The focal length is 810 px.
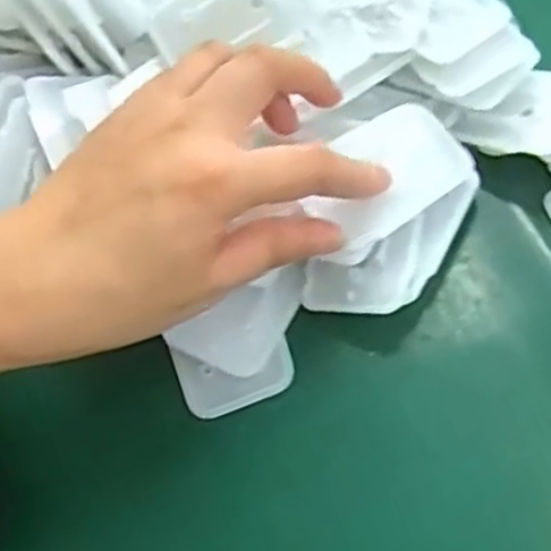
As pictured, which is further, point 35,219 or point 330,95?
point 330,95

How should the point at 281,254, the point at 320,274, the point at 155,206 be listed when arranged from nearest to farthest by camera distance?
the point at 155,206 → the point at 281,254 → the point at 320,274

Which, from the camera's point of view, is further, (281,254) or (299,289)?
(299,289)

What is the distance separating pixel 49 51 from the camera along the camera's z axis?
0.366m

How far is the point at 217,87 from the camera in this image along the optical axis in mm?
276

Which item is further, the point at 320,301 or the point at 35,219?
the point at 320,301

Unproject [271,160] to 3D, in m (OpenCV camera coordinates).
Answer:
(-0.001, -0.038, 0.265)

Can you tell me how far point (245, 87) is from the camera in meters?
0.279

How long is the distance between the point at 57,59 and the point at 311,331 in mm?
173

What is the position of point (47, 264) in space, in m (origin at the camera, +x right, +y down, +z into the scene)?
(-0.069, -0.004, 0.255)

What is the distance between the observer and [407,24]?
0.329 meters

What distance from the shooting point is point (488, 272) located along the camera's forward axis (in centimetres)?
32.1

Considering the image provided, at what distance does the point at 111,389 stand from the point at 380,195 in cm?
12.3

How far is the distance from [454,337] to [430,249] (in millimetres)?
36

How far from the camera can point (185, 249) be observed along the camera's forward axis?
257 millimetres

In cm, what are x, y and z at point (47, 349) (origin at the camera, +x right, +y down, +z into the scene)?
(-7.2, 2.3, 26.6)

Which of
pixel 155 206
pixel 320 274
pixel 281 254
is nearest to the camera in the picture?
pixel 155 206

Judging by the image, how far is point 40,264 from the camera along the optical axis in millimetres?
255

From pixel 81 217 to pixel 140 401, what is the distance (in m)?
0.085

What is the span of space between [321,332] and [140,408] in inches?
2.88

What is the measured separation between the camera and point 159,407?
1.031 ft

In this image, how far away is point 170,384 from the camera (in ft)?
1.034

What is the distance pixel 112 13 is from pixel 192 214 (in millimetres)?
136
